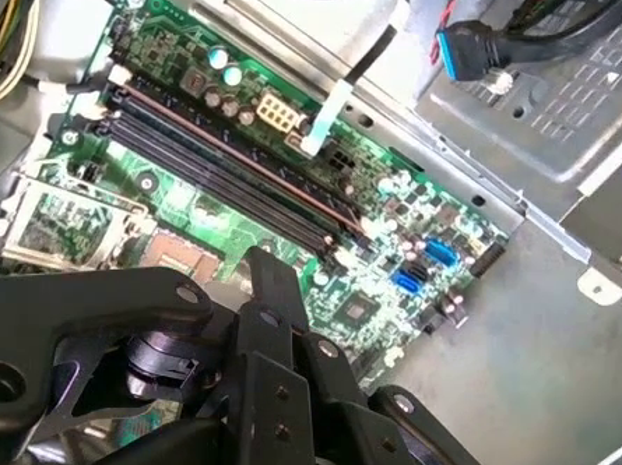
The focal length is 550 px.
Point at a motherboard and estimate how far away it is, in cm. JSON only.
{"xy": [182, 169], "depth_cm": 28.1}
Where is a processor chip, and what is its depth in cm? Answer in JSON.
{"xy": [174, 253], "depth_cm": 31.1}
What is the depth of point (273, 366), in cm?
9.9
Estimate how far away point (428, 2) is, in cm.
26.2
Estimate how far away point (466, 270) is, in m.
0.330
